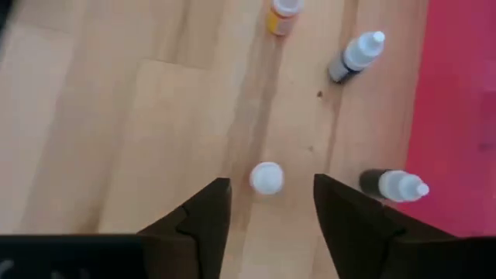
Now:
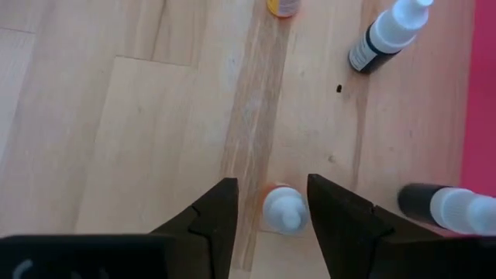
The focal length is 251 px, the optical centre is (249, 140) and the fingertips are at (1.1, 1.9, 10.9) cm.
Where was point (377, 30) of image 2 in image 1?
[348, 54]
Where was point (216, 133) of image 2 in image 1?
[223, 127]
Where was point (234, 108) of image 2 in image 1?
[237, 108]
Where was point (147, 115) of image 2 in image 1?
[168, 110]
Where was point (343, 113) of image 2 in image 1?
[322, 114]
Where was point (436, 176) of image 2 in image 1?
[387, 163]
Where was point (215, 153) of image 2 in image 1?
[221, 143]
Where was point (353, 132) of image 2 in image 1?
[328, 129]
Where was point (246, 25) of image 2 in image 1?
[250, 41]
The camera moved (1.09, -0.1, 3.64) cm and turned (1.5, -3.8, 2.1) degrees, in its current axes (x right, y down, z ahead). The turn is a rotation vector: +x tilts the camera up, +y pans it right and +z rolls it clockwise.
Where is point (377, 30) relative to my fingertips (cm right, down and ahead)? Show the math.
In image 1: (348, 54)
Lens distortion: small
With the camera's turn undone = (348, 54) rotated by (-1.5, 3.8, -2.1) degrees = (364, 55)
Shift in y = 55 - 30 = 25 px
Pixels from centre = 55 - 140 = -85 px
Depth = (focal length * move down - pixels from centre * move ahead) / shift = (251 * (-0.1) - (-85) * 3.64) / 25 = (-25.1 - (-309.4)) / 25 = 284.3 / 25 = 11.4 cm
Right of the camera = (x - centre x) * depth / focal length = (377 - 249) * 11.4 / 251 = 5.8 cm
Down from the camera = (y - centre y) * depth / focal length = (30 - 140) * 11.4 / 251 = -5.0 cm
Offset = (right, down, depth) - fingertips = (5.8, -5.0, 11.4) - (1.1, 1.9, 10.9) = (4.7, -6.9, 0.5) cm
Would closing now pinch that exact spot? no
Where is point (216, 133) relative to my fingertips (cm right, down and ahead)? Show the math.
In image 1: (223, 127)
Lens distortion: small
With the camera's turn undone = (223, 127) rotated by (-1.5, 3.8, -2.1) degrees = (239, 134)
Shift in x = 239 - 216 = 23 px
Pixels from centre = 239 - 249 = -10 px
Depth = (focal length * move right - pixels from centre * move ahead) / shift = (251 * 1.09 - (-10) * 3.64) / 23 = (273.59 - (-36.4)) / 23 = 309.99 / 23 = 13.5 cm
Right of the camera = (x - centre x) * depth / focal length = (216 - 249) * 13.5 / 251 = -1.8 cm
Down from the camera = (y - centre y) * depth / focal length = (133 - 140) * 13.5 / 251 = -0.4 cm
Offset = (right, down, depth) - fingertips = (-1.8, -0.4, 13.5) - (1.1, 1.9, 10.9) = (-2.9, -2.3, 2.6) cm
Would closing now pinch that exact spot? no
